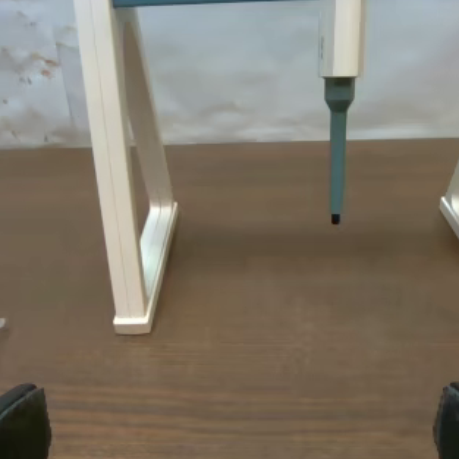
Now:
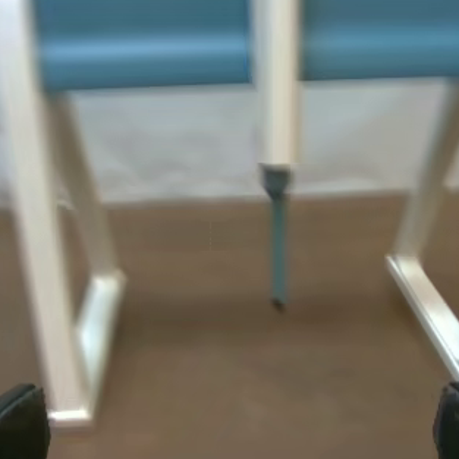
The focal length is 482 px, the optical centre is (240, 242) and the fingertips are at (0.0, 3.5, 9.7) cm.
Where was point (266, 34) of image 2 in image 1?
out of view
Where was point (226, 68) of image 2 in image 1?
out of view
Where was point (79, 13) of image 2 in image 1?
out of view
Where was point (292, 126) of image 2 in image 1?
[361, 34]
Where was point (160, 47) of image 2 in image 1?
out of view
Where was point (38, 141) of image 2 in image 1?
[111, 53]
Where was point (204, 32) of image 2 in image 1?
out of view
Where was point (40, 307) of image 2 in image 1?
[109, 217]
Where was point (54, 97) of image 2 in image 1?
[122, 16]
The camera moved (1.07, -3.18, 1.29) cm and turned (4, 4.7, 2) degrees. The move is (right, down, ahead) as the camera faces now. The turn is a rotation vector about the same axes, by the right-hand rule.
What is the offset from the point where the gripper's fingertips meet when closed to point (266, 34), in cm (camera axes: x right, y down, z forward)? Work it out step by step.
Same point in image 1: out of view, so can't triangulate
Depth ≈ 25.3 cm
Right of the camera = (x − centre x) × depth / focal length = (266 − 240) × 25.3 / 482 = 1.4 cm
Down from the camera = (y − centre y) × depth / focal length = (34 − 242) × 25.3 / 482 = -10.9 cm
From the fingertips = (right, down, depth) − fingertips = (1.4, -10.9, 25.3) − (0.0, 3.5, 9.7) = (1.4, -14.4, 15.6) cm
Between the fingers? no
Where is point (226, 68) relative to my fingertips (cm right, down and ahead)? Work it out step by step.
Same point in image 1: out of view, so can't triangulate
Depth ≈ 27.2 cm
Right of the camera = (x − centre x) × depth / focal length = (226 − 240) × 27.2 / 482 = -0.8 cm
Down from the camera = (y − centre y) × depth / focal length = (68 − 242) × 27.2 / 482 = -9.8 cm
From the fingertips = (right, down, depth) − fingertips = (-0.8, -9.8, 27.2) − (0.0, 3.5, 9.7) = (-0.8, -13.3, 17.5) cm
Between the fingers? no
